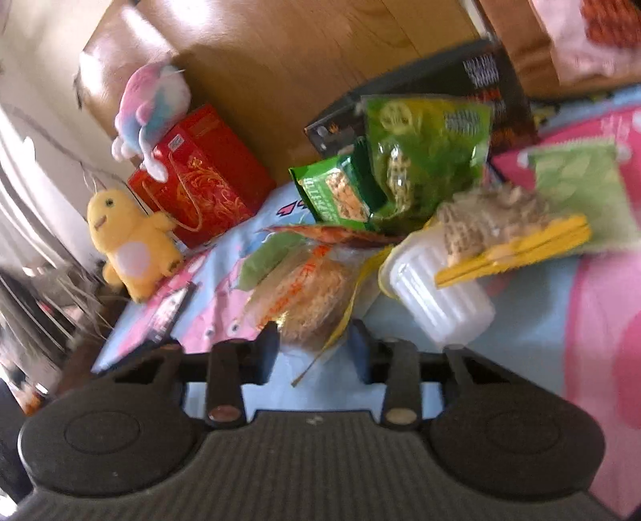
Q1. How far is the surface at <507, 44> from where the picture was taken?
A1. 25.2 centimeters

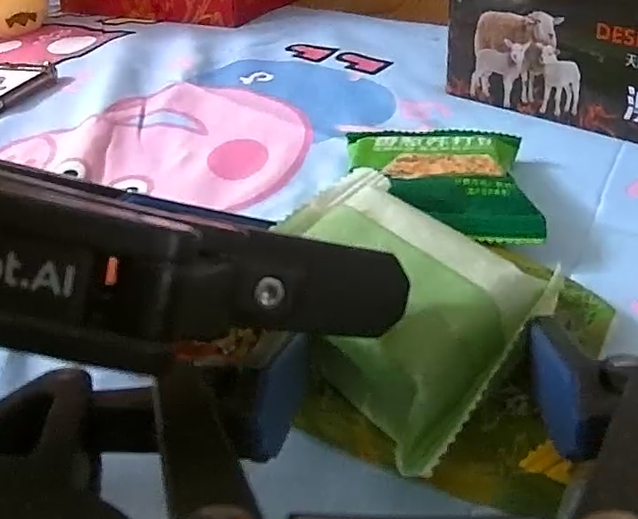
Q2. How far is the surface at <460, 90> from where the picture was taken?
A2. 33.6 centimeters

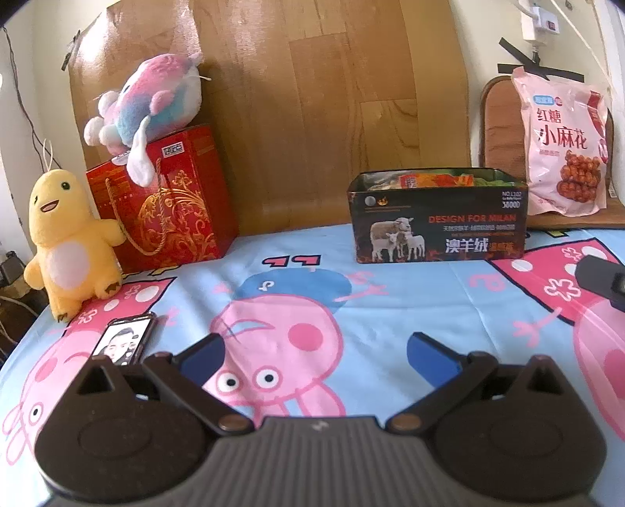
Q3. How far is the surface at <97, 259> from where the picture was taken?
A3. 33.9 centimeters

